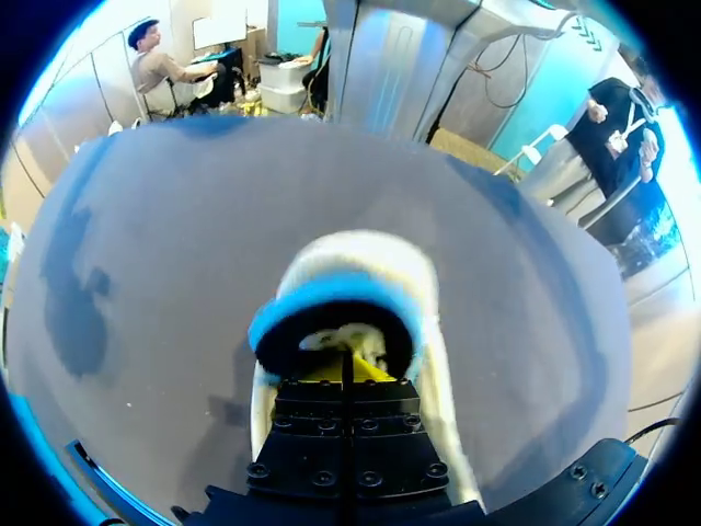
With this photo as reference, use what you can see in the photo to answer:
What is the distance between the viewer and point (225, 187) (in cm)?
21.0

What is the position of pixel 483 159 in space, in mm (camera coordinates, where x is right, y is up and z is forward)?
(1236, 999, 1695)

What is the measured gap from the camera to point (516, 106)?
1287mm

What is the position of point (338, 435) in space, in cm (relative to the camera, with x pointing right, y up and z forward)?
(-0.3, -5.5, 6.1)

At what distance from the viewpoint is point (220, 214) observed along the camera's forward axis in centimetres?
19.5

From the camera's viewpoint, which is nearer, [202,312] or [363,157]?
[202,312]

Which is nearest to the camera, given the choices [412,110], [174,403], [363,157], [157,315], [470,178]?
[174,403]

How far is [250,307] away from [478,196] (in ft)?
0.96

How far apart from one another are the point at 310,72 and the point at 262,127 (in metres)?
1.16

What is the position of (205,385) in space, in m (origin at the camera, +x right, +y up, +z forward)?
(-0.106, -0.087, 0.132)

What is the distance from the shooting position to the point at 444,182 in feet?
0.85

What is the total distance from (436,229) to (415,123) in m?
0.51

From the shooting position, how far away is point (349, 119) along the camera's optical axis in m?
0.57

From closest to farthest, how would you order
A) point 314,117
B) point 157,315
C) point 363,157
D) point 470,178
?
1. point 157,315
2. point 363,157
3. point 470,178
4. point 314,117

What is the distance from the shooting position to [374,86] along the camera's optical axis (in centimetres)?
43.7

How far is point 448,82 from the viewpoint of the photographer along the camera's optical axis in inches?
17.19

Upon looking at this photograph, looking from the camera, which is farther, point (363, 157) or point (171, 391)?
point (363, 157)

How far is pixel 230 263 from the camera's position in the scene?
0.18 m

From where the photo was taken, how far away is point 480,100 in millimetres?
1405

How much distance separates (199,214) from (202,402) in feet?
0.56

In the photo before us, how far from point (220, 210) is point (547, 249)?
1.387ft

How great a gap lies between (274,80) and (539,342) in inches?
80.70
